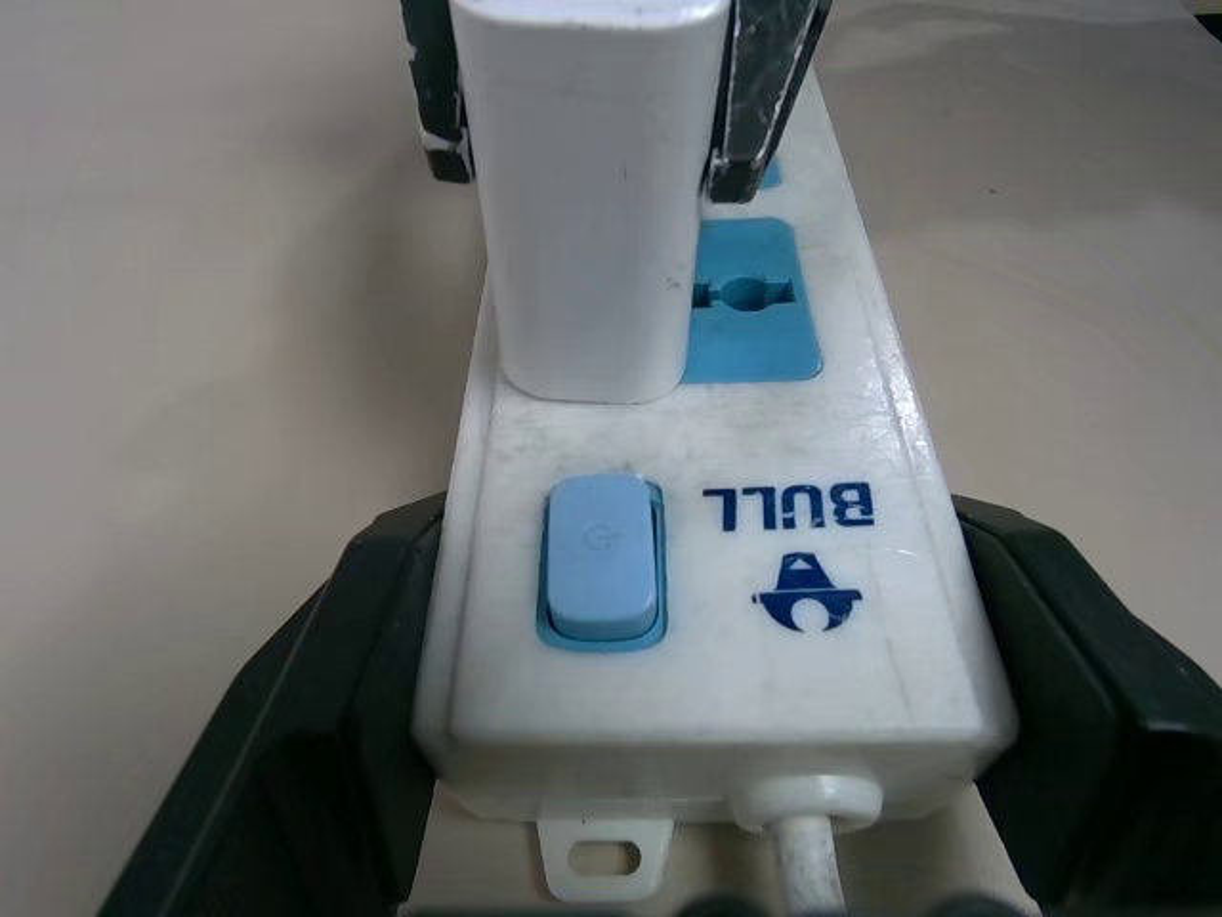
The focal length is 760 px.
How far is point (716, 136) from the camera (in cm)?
7.1
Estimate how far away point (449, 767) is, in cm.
7.2
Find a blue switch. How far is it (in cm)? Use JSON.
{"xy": [600, 597], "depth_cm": 7.2}
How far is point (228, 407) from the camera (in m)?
0.14
